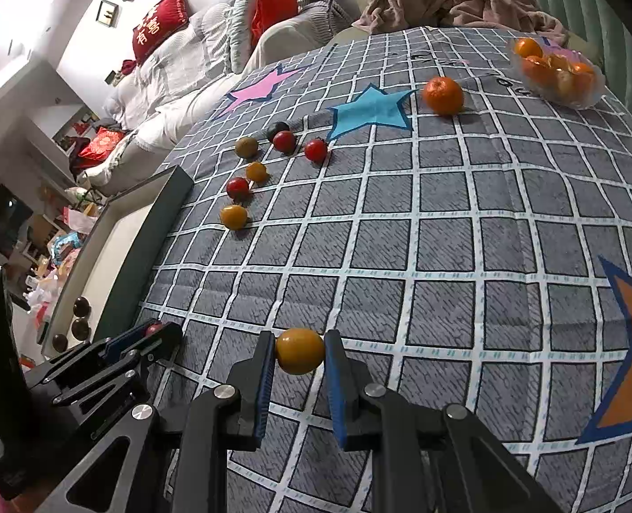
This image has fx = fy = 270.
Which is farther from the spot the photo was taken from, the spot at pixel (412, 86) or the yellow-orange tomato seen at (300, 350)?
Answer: It would be the spot at pixel (412, 86).
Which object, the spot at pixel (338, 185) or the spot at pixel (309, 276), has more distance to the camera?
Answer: My answer is the spot at pixel (338, 185).
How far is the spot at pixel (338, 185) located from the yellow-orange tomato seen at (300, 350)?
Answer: Just about 139 mm.
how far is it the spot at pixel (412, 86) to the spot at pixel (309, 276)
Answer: Roughly 256 mm.
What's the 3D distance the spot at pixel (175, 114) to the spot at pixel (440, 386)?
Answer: I get 1654 mm.
